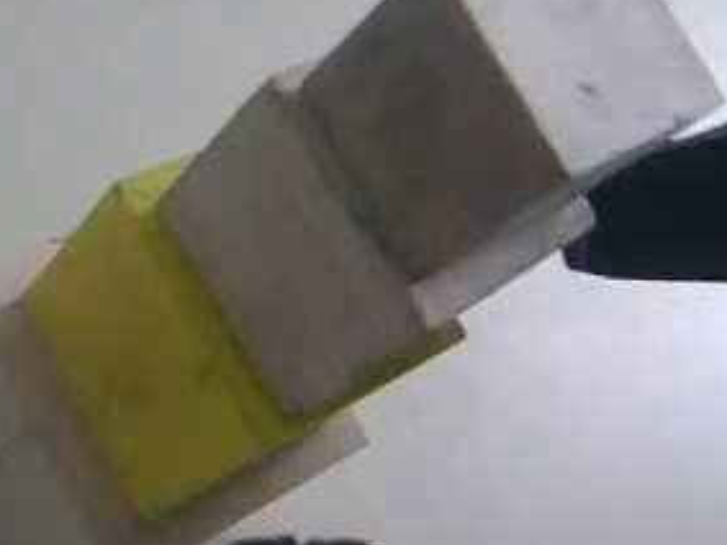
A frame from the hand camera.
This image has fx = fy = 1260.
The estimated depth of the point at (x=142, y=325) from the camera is twenty-five centimetres.
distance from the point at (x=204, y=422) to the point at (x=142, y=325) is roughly two centimetres
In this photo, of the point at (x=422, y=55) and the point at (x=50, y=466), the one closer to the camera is the point at (x=422, y=55).
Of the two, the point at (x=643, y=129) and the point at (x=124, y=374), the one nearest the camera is the point at (x=643, y=129).
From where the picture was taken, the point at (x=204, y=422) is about twenty-four centimetres away.
